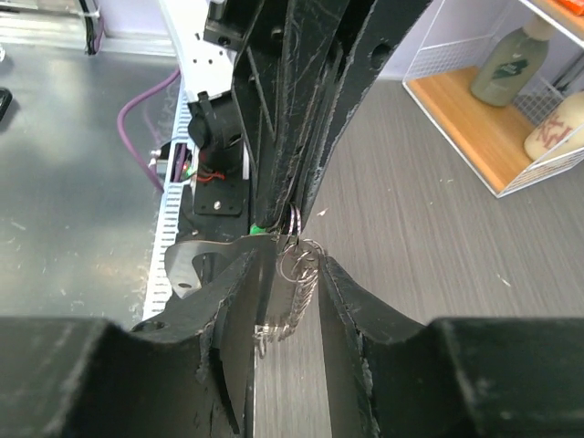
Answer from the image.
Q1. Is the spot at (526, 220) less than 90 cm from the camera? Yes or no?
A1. Yes

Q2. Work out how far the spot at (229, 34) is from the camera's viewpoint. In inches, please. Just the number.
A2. 6.5

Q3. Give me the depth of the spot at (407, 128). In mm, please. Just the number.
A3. 667

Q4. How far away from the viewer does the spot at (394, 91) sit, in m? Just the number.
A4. 0.714

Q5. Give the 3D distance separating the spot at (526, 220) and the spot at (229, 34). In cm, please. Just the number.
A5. 61.0

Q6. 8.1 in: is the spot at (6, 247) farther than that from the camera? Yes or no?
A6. Yes

